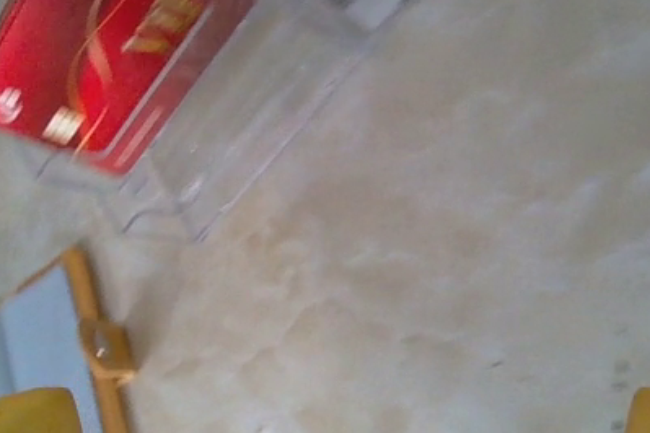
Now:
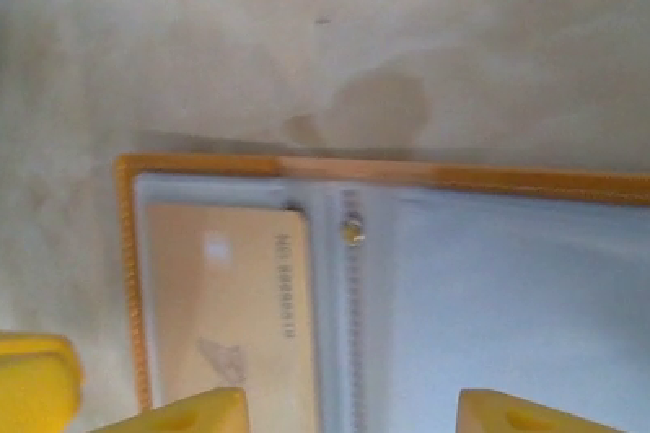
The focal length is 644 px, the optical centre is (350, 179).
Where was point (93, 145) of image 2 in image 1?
out of view
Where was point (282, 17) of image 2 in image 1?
[1, 253]
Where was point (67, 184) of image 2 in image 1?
out of view
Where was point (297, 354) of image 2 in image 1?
hidden
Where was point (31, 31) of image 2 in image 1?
out of view
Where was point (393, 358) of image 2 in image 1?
hidden
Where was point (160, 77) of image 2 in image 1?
out of view
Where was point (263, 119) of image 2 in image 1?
out of view
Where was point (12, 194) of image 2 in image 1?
out of view
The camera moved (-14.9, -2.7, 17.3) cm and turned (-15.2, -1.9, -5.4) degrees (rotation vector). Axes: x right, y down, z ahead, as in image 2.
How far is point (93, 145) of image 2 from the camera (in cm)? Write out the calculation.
Match in image 1: out of view, so can't triangulate
Depth by eye ≈ 20.6 cm
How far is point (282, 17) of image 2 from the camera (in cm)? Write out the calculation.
Match in image 1: (1, 253)
Lens distortion: small
Without the rotation = (1, 253) rotated by (15.2, 1.9, 5.4) degrees = (27, 49)
Disparity in x = 27 - 282 = -255 px
Pixels from centre = 27 - 350 = -323 px
Depth = (focal length × move right - pixels from centre × move ahead) / disparity = (644 × (-14.9) - (-323) × 17.3) / (-255) = (-9595.6 - (-5587.9)) / (-255) = -4007.7 / (-255) = 15.7 cm
